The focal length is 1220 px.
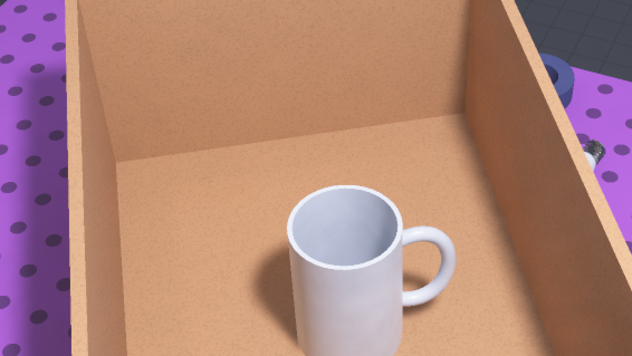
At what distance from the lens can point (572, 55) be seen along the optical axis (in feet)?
7.186

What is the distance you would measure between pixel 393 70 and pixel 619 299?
339 millimetres

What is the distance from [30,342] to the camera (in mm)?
847

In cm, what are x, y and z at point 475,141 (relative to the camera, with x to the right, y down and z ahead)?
(12.6, -2.9, 96.5)

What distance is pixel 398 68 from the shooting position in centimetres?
94.5

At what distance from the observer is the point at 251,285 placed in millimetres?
870

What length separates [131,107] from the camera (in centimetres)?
93.0

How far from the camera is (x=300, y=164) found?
956mm

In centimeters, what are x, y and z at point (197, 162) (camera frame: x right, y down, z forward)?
(-9.4, -1.2, 96.3)

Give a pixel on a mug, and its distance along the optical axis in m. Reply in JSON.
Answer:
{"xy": [358, 297], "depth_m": 0.756}

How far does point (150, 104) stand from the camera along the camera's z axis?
3.055 feet

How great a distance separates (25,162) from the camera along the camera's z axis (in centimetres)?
97.7

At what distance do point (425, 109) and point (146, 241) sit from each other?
249mm
